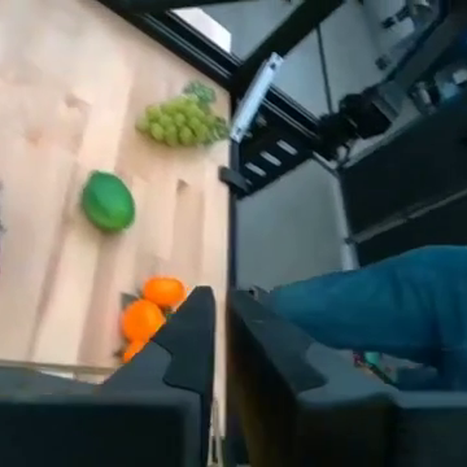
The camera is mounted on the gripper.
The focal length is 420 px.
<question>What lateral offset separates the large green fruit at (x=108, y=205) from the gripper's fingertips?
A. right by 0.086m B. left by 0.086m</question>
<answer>B.</answer>
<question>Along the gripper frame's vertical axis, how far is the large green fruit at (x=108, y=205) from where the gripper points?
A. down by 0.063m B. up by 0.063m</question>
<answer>A.</answer>
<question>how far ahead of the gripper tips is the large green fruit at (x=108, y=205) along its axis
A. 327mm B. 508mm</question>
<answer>A.</answer>
